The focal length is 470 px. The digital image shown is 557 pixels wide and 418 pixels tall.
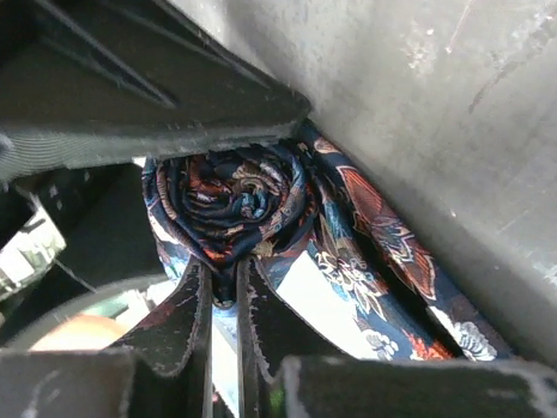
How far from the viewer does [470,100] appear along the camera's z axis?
87mm

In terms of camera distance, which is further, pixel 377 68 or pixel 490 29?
pixel 377 68

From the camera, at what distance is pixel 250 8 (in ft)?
0.421

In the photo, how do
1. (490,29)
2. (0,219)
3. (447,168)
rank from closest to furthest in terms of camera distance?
(490,29) → (447,168) → (0,219)

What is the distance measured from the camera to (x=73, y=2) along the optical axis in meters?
0.128

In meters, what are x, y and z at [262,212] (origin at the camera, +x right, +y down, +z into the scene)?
(-0.005, 0.001, 0.136)

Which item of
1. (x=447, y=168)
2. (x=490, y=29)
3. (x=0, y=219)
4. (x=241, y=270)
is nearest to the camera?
(x=490, y=29)

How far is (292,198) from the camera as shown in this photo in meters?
0.134

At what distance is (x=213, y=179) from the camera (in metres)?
0.142

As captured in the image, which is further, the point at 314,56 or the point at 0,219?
the point at 0,219

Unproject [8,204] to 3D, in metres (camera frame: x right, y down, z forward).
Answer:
(-0.107, -0.002, 0.178)

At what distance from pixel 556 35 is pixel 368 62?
40 millimetres

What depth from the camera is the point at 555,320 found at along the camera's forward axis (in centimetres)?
10.1

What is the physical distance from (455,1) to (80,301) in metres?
0.173

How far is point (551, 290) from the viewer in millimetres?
97

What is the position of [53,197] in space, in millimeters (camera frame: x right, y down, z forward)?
(-91, -5, 182)

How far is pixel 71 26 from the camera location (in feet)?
0.387

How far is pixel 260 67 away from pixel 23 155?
7.2 cm

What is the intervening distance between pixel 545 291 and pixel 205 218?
8.4cm

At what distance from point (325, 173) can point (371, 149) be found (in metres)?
0.019

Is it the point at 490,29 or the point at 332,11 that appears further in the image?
the point at 332,11

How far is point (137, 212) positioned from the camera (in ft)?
0.680

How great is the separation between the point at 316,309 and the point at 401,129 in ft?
0.403
